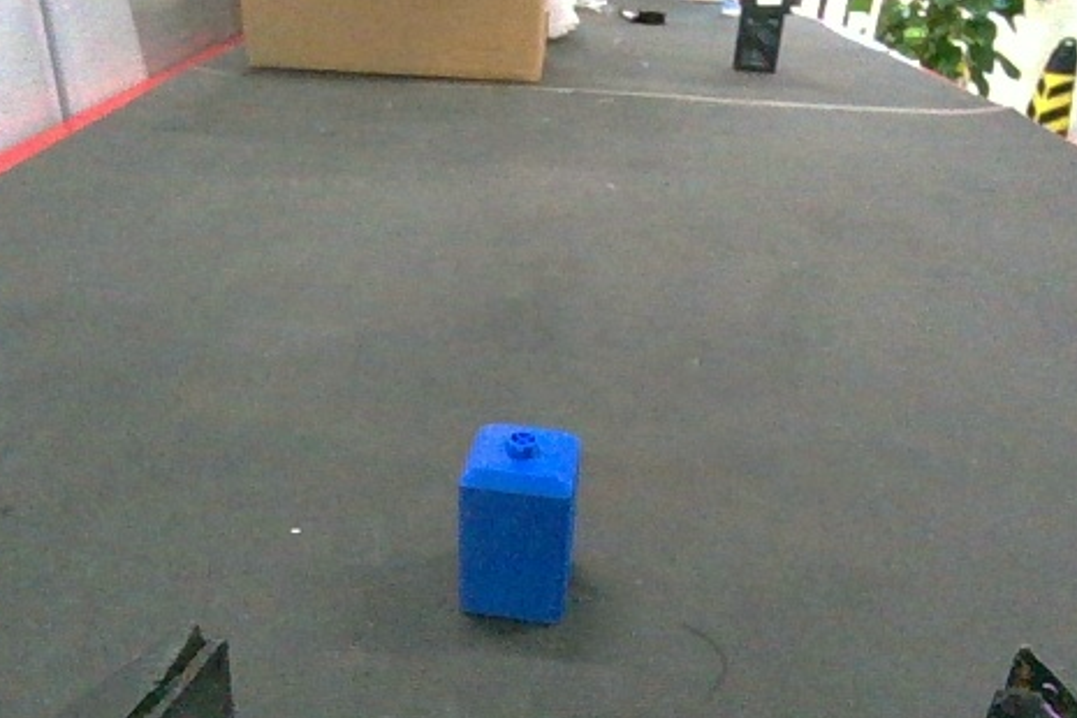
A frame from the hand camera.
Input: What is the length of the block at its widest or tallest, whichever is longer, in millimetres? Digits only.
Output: 84
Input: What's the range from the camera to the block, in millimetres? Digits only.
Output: 376
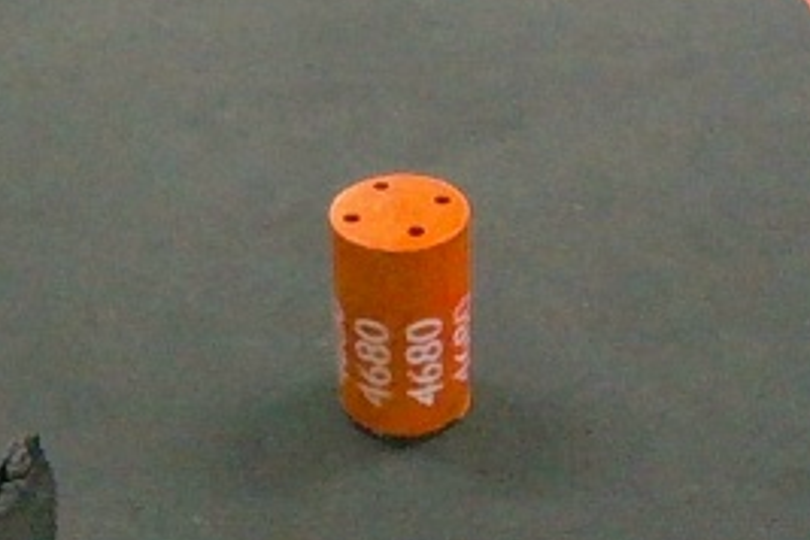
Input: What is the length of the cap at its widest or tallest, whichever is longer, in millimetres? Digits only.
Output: 87
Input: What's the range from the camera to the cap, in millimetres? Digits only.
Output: 376
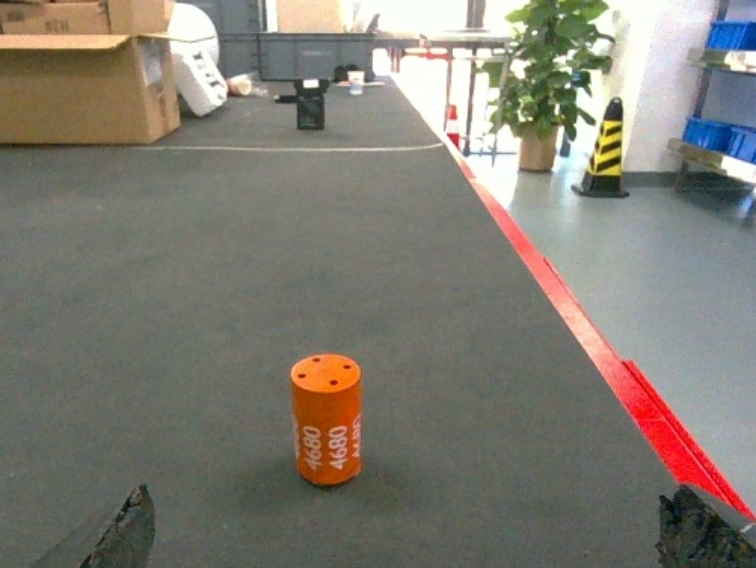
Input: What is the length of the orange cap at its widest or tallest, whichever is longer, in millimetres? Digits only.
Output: 87
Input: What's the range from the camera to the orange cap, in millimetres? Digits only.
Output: 374
